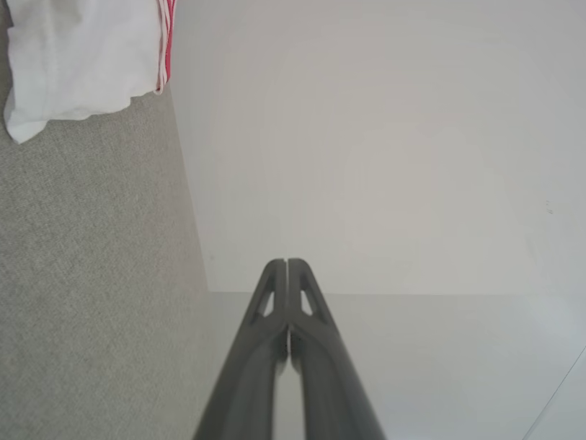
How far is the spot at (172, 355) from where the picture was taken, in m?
Roughly 0.342 metres from the viewpoint.
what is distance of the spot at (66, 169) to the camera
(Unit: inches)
Roughly 7.3 inches.
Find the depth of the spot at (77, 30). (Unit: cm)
Roughly 14.5 centimetres.
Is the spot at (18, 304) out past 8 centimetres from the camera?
Yes.
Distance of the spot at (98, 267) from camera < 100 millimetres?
No.
